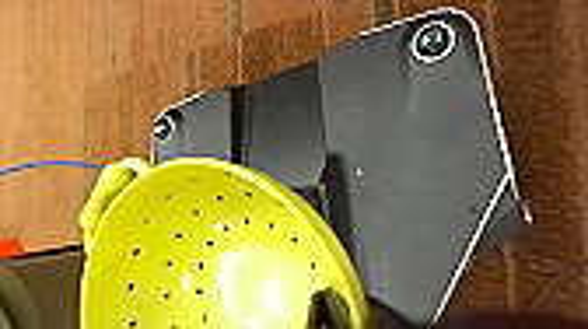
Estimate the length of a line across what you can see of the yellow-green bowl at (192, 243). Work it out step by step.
Real span ~ 10.4 cm
Edge pixels: (85, 243), (337, 243)
Span in pixels = 337 - 85 = 252 px
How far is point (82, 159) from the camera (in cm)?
133.4
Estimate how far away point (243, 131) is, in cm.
61.5
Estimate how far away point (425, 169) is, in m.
0.41
